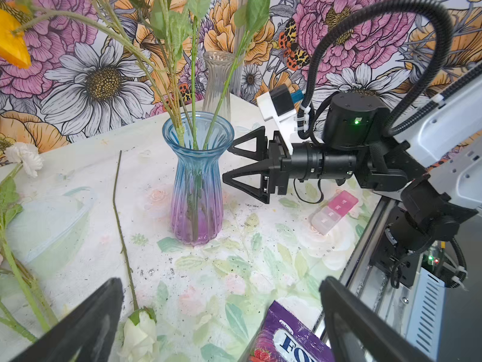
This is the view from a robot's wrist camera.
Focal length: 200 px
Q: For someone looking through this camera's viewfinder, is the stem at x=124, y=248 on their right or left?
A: left
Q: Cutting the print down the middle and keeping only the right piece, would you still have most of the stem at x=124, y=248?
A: no
